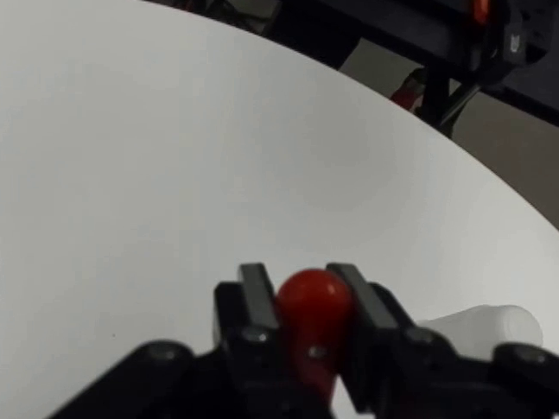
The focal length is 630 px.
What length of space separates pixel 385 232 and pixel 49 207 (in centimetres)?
21.3

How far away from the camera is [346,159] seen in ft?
1.448

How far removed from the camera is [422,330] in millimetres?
137

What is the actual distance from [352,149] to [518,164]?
4.226 feet

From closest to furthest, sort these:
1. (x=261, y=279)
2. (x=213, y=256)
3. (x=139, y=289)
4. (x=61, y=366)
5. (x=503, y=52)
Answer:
(x=261, y=279)
(x=61, y=366)
(x=139, y=289)
(x=213, y=256)
(x=503, y=52)

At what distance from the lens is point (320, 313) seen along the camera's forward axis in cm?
15.4

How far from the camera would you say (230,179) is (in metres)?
0.401

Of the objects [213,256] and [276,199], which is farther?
[276,199]

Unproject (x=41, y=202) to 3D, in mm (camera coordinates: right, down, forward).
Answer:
(-136, -4, 348)

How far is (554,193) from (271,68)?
1343 mm

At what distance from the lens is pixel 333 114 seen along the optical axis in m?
0.454

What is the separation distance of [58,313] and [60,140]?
0.353 ft

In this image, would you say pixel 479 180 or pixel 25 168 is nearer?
pixel 25 168

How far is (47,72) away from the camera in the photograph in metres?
0.386

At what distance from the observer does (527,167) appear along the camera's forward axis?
1.635 m

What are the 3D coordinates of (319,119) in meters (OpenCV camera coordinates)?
(0.026, -0.061, 0.448)

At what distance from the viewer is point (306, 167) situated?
0.426 meters

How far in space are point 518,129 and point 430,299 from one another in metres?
1.375

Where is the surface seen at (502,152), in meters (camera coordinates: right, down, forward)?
(0.521, -0.134, 1.625)

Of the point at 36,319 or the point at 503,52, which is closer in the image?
the point at 36,319

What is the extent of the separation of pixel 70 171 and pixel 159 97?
8.2 centimetres

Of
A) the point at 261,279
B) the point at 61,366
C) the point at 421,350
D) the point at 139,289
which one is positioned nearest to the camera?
the point at 421,350

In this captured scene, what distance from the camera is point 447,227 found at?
44.6 cm
